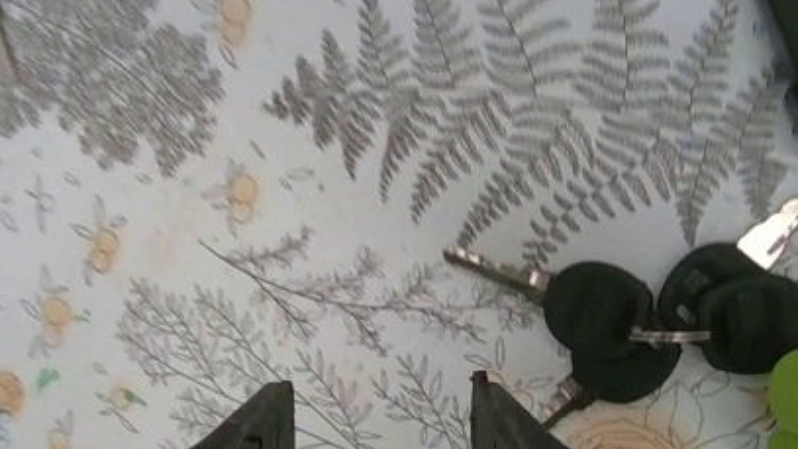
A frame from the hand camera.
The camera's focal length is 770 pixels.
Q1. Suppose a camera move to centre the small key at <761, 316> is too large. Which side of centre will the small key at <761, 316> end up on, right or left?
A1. left

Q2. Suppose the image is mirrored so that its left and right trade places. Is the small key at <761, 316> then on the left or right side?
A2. left

